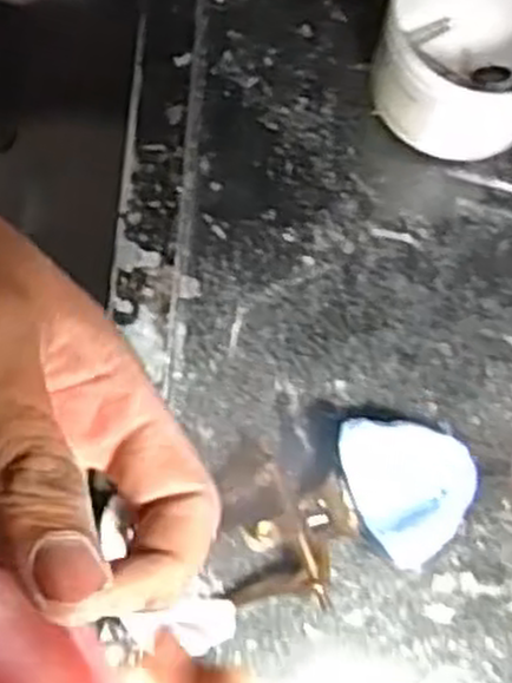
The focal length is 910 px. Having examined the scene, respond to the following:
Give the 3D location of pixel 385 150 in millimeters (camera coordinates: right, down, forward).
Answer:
(66, -98, 490)

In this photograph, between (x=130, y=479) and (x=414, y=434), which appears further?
(x=414, y=434)

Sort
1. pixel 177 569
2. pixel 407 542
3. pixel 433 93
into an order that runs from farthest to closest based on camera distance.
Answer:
pixel 433 93 → pixel 407 542 → pixel 177 569

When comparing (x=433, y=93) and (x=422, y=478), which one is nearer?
(x=422, y=478)

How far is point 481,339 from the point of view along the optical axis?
462 millimetres

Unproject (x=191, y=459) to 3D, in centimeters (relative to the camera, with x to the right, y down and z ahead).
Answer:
(-1.6, 3.0, 22.6)

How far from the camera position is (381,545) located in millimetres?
386

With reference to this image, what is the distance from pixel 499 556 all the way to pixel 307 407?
0.11 meters

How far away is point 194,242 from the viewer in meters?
0.47

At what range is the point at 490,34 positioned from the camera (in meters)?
0.50

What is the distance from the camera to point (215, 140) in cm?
48.8

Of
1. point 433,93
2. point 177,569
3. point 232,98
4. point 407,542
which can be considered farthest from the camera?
point 232,98

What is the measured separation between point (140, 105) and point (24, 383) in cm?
33.6

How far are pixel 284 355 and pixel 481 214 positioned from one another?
128 mm

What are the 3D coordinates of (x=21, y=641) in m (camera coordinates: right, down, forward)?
(-0.047, 0.060, 0.176)

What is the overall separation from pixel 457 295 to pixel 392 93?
0.10 metres

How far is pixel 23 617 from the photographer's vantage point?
0.582 feet

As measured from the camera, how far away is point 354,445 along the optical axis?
0.40 metres

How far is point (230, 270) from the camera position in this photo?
1.512ft

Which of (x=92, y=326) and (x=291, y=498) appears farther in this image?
(x=291, y=498)

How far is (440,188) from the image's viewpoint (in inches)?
19.14

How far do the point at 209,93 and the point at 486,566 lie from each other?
0.912 ft

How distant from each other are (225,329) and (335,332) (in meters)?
0.05
